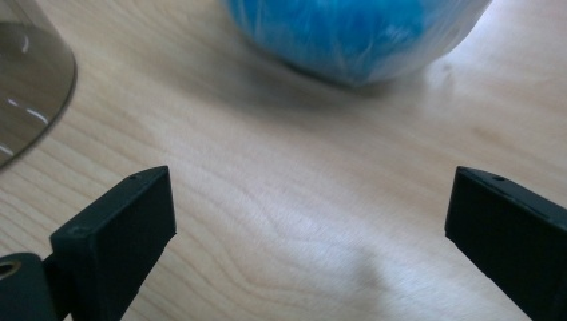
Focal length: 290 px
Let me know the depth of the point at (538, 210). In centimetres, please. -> Roughly 7 centimetres.
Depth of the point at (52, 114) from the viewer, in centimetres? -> It's roughly 17 centimetres from the lens.
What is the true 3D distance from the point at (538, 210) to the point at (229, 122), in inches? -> 6 inches
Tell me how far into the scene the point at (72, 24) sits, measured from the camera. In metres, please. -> Roughly 0.21 metres from the viewpoint.
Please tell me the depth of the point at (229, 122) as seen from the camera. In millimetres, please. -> It's about 172 millimetres away.
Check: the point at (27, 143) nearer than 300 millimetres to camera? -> Yes.
